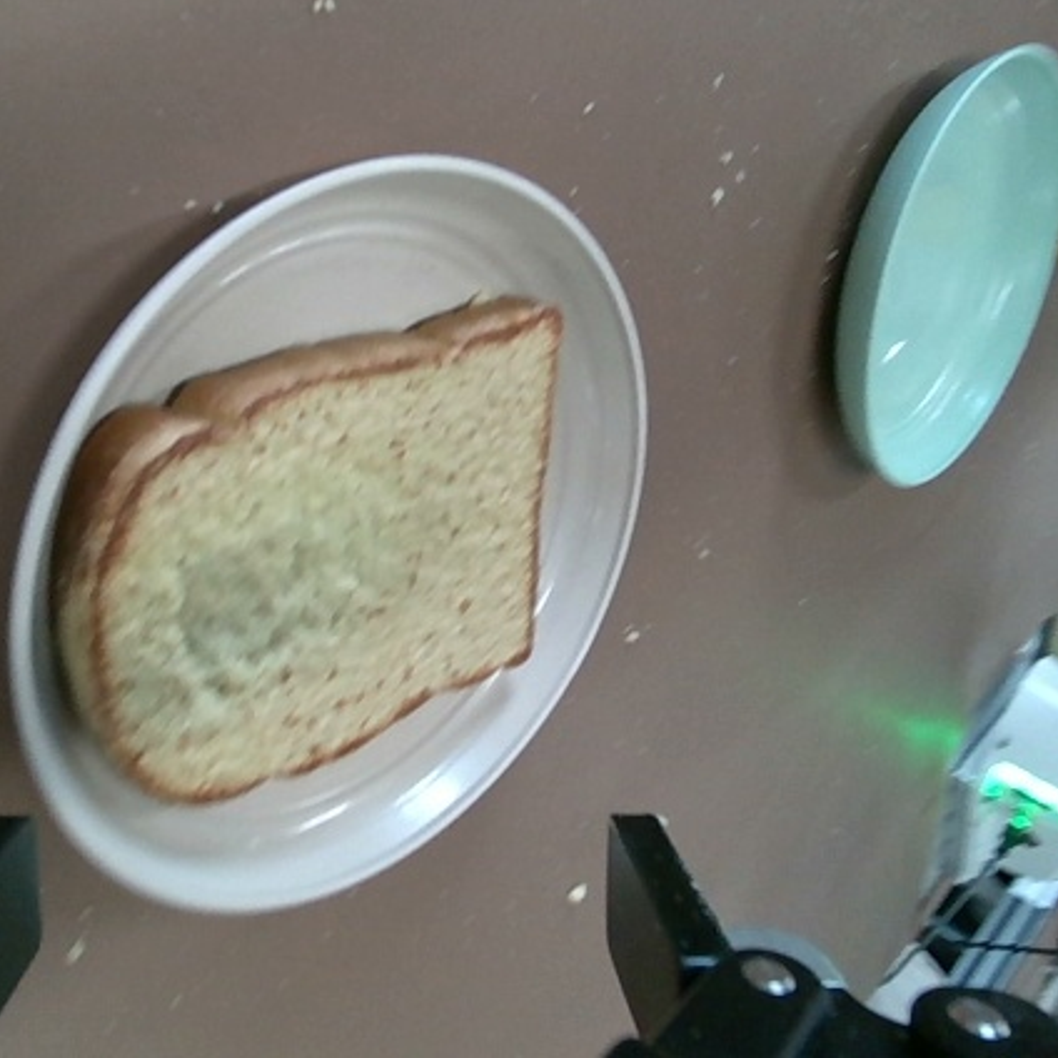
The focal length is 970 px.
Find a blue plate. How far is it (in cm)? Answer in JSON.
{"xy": [954, 258], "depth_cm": 47.0}
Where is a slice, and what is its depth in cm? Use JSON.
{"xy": [298, 547], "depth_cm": 23.7}
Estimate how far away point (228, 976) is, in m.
0.296
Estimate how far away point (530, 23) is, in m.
0.261
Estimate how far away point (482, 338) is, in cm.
25.6
